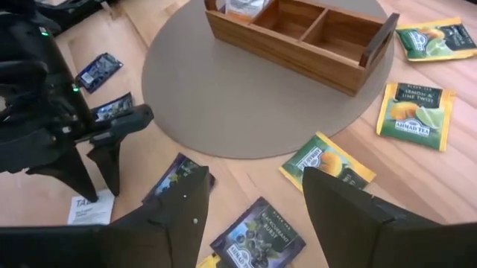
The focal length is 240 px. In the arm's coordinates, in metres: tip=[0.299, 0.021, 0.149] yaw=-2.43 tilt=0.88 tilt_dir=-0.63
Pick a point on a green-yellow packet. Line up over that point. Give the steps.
Green-yellow packet: at (320, 155)
Where the gripper would land: (287, 225)
Gap right in the image ≈ 0.044 m
Gap up in the image ≈ 0.073 m
Image right, in the arm's axes = (cos(yaw), sin(yaw)) = (cos(-2.43), sin(-2.43)) = (-0.757, -0.653)
Image up, in the arm's axes = (-sin(yaw), cos(yaw)) = (0.653, -0.757)
Move = gap right × image right + gap up × image up = 0.044 × (-0.757, -0.653) + 0.073 × (0.653, -0.757) = (0.014, -0.084) m
Target = tip + move = (0.299, 0.021) + (0.014, -0.084) = (0.313, -0.063) m
Length of the move = √(0.014² + (-0.084)²) = 0.085 m
Lined up to begin with (within 0.02 m)? 0.085 ≥ 0.02, so no
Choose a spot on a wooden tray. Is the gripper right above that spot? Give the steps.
Wooden tray: at (325, 41)
Where the gripper would land: (287, 225)
Gap right in the image ≈ 0.075 m
Gap up in the image ≈ 0.238 m
Image right, in the arm's axes = (cos(yaw), sin(yaw)) = (cos(-2.43), sin(-2.43)) = (-0.757, -0.653)
Image up, in the arm's axes = (-sin(yaw), cos(yaw)) = (0.653, -0.757)
Move = gap right × image right + gap up × image up = 0.075 × (-0.757, -0.653) + 0.238 × (0.653, -0.757) = (0.099, -0.229) m
Target = tip + move = (0.299, 0.021) + (0.099, -0.229) = (0.398, -0.208) m
Length of the move = √(0.099² + (-0.229)²) = 0.249 m
Lined up (within 0.02 m)? 0.249 ≥ 0.02, so no
